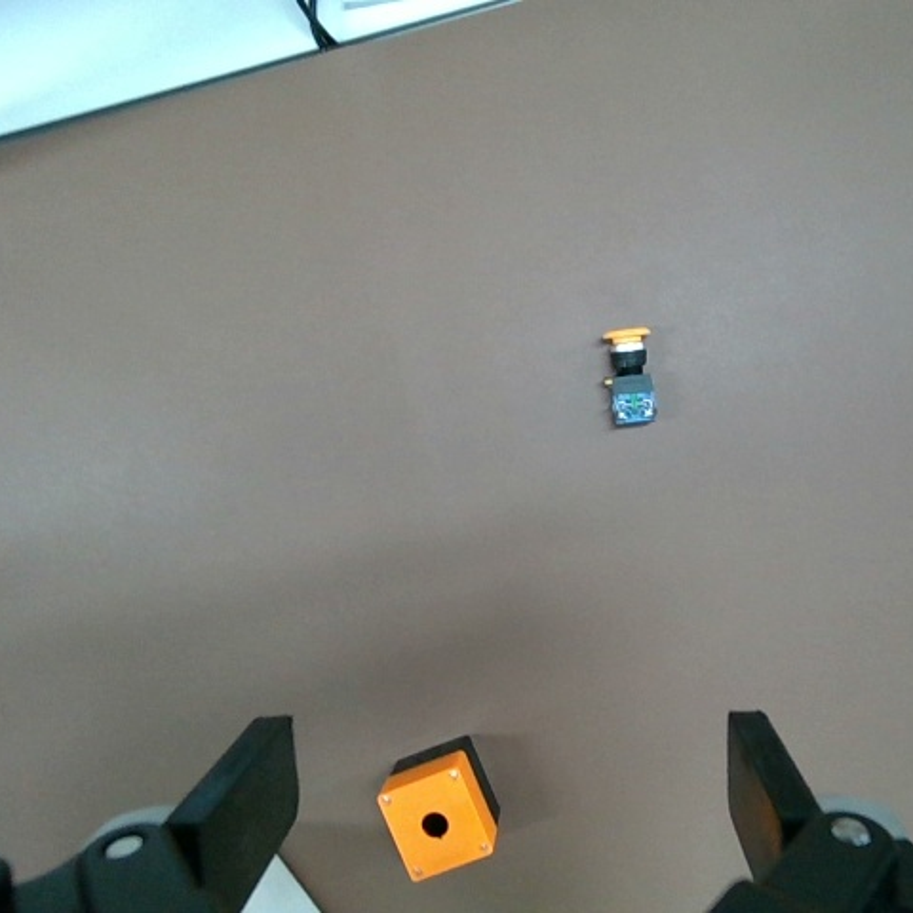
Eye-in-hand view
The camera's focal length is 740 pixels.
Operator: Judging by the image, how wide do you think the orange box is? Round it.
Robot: 0.08 m.
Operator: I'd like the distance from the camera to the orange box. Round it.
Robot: 0.59 m.
